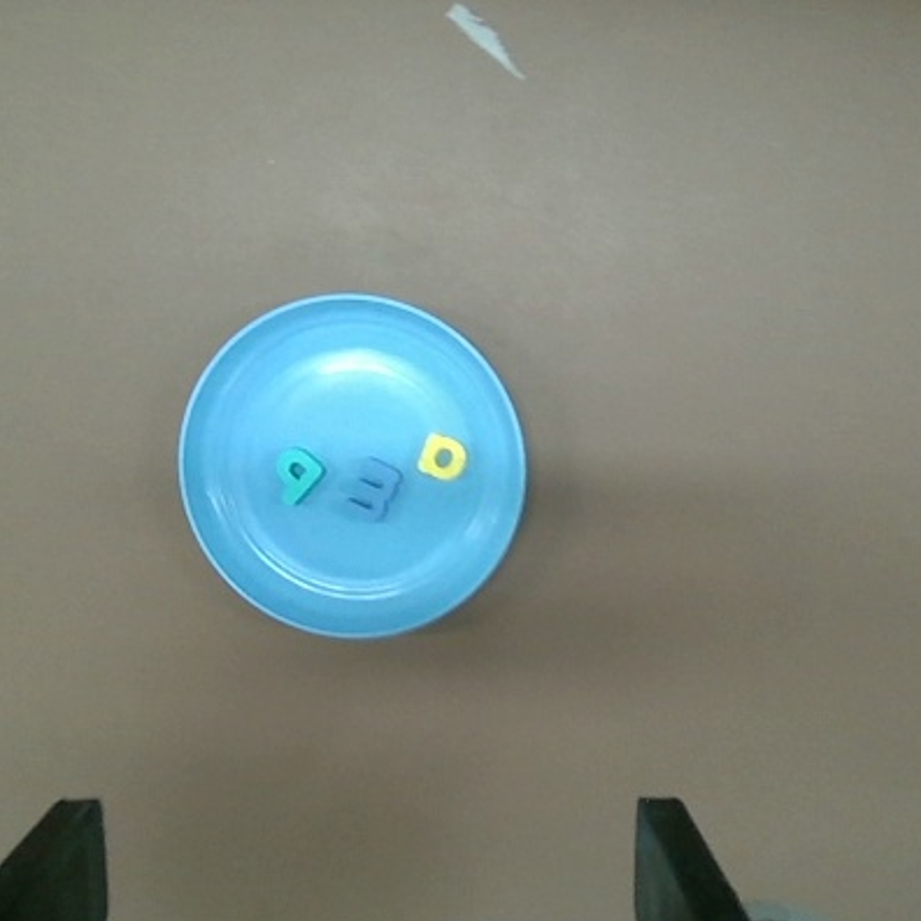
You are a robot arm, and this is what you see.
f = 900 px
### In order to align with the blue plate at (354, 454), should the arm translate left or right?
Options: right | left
left

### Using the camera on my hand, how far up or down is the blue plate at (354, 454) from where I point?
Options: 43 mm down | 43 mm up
43 mm up

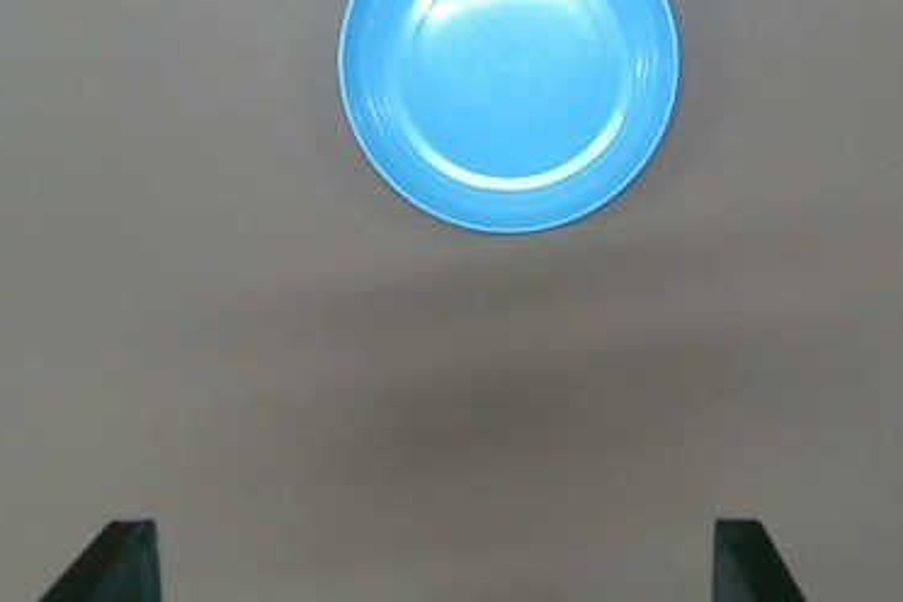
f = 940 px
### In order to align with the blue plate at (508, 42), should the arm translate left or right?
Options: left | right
right

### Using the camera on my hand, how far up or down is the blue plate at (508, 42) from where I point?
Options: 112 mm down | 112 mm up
112 mm up

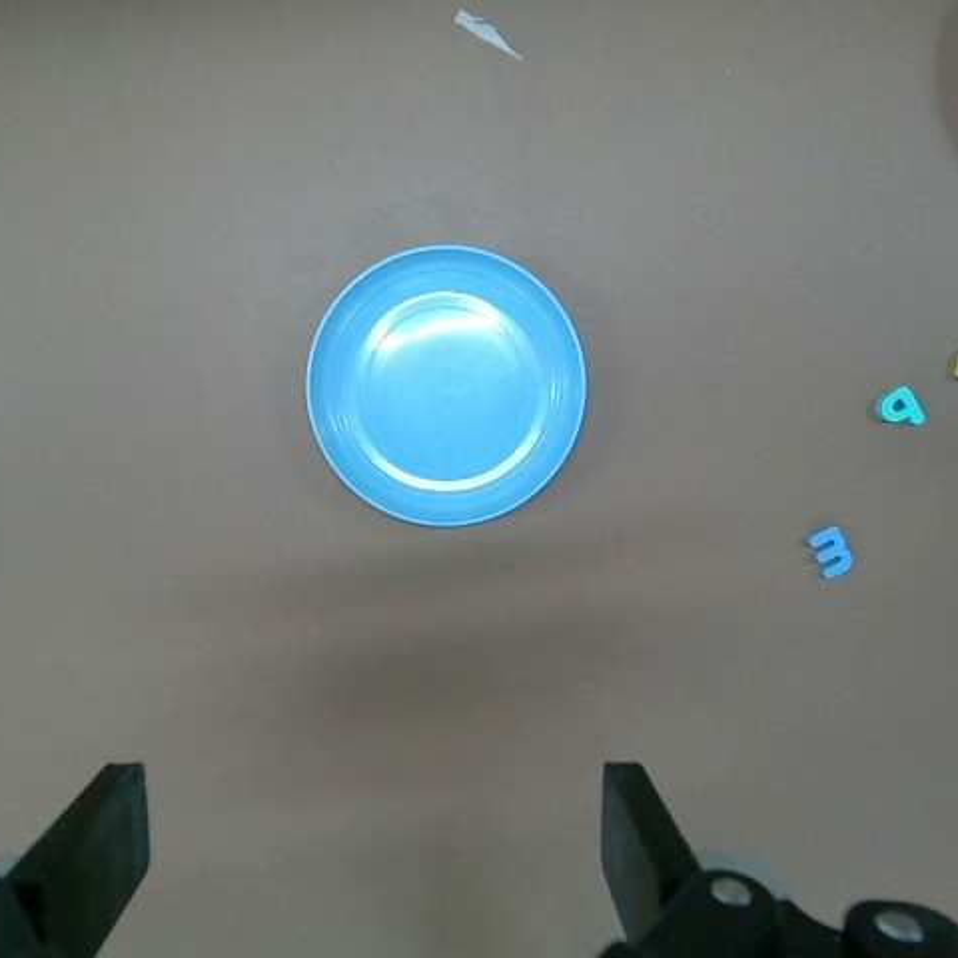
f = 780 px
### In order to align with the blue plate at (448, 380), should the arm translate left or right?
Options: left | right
right

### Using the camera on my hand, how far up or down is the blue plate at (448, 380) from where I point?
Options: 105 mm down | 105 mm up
105 mm up

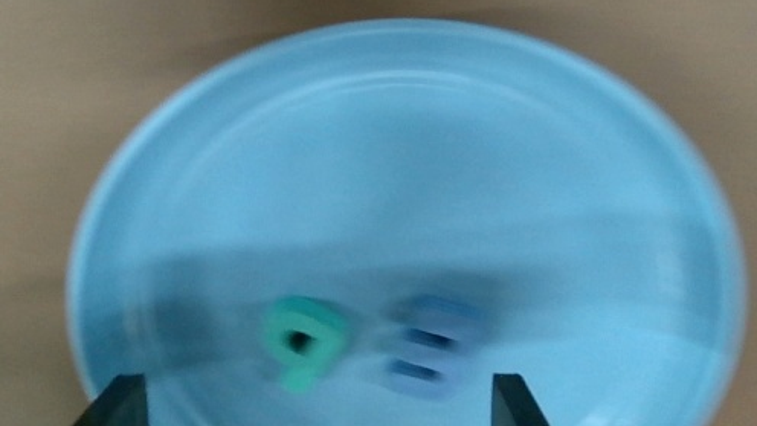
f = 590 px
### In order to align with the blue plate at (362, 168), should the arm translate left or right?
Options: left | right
right

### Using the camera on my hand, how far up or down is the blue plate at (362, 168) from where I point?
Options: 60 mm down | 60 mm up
60 mm up

